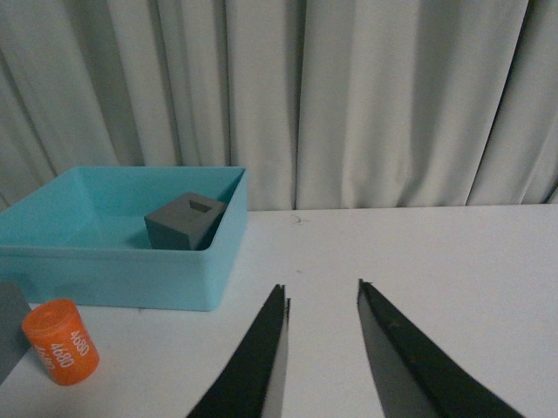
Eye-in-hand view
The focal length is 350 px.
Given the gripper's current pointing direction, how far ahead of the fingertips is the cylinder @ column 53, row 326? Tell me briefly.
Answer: The approach depth from the fingertips to the cylinder @ column 53, row 326 is about 14.8 centimetres.
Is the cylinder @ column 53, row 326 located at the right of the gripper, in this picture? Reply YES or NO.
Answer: NO
